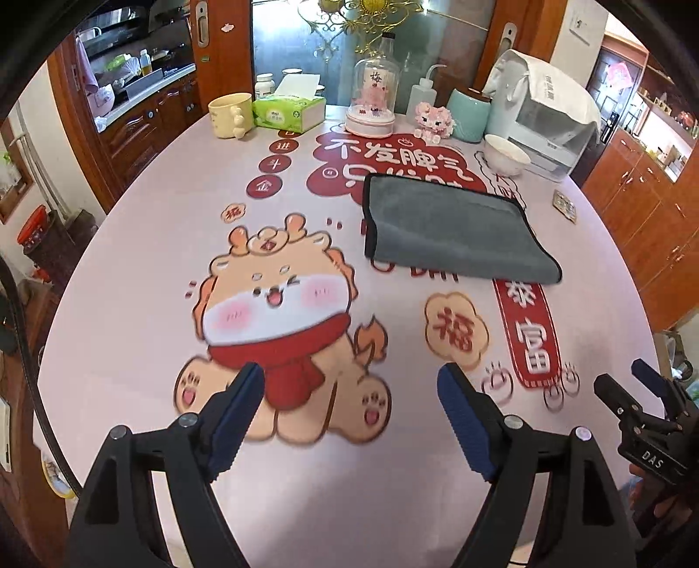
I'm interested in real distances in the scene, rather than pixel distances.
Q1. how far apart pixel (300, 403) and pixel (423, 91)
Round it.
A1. ~67 cm

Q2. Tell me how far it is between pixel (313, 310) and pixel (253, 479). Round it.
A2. ~18 cm

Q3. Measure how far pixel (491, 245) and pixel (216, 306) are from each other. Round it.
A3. ~36 cm

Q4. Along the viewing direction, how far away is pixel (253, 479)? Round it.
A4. ~19 cm

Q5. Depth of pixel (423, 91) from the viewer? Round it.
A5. ~48 cm

